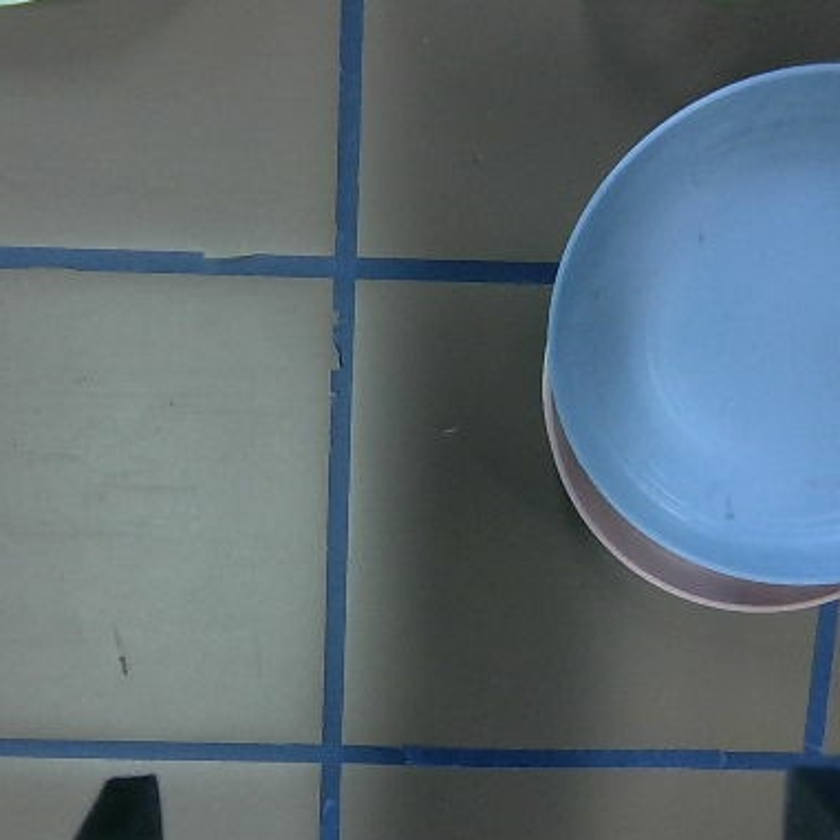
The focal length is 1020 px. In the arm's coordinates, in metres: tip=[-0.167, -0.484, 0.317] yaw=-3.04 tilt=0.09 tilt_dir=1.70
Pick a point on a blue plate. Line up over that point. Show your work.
Blue plate: at (814, 281)
Where the gripper would land: (411, 413)
Gap right in the image ≈ 0.164 m
Gap up in the image ≈ 0.063 m
Image right, in the arm's axes = (cos(yaw), sin(yaw)) = (cos(-3.04), sin(-3.04)) = (-0.995, -0.101)
Image up, in the arm's axes = (-sin(yaw), cos(yaw)) = (0.101, -0.995)
Move = gap right × image right + gap up × image up = 0.164 × (-0.995, -0.101) + 0.063 × (0.101, -0.995) = (-0.157, -0.079) m
Goal = tip + move = (-0.167, -0.484) + (-0.157, -0.079) = (-0.324, -0.563) m
Distance to move = √((-0.157)² + (-0.079)²) = 0.176 m
Lined up before the move (within 0.02 m)? 0.176 ≥ 0.02, so no
